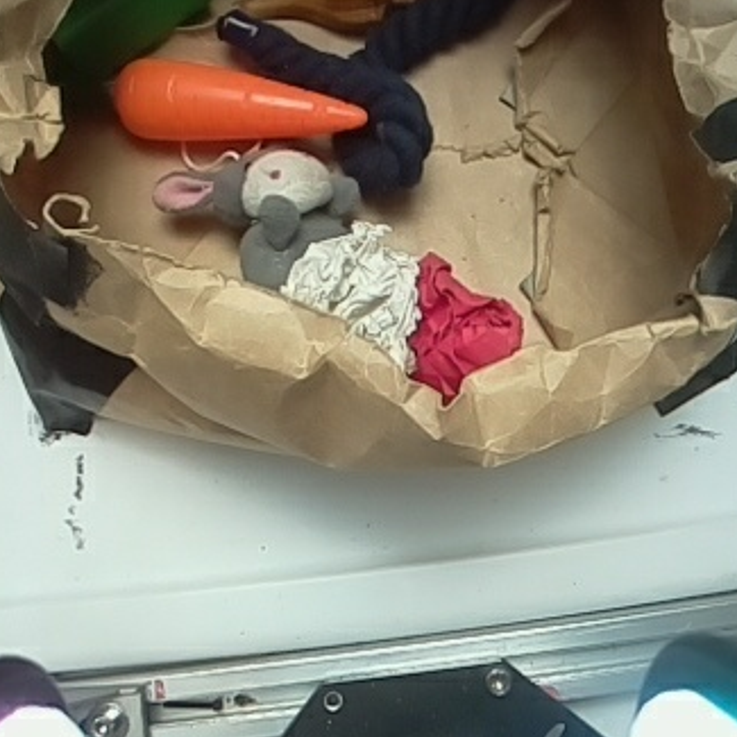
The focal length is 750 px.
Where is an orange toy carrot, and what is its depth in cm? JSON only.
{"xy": [168, 100], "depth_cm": 27.3}
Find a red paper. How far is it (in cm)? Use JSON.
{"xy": [466, 332], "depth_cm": 25.0}
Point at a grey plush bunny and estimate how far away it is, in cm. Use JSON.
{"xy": [280, 196], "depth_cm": 24.6}
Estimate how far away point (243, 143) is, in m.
0.29
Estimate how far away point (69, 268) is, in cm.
17.6
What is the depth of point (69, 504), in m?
0.29
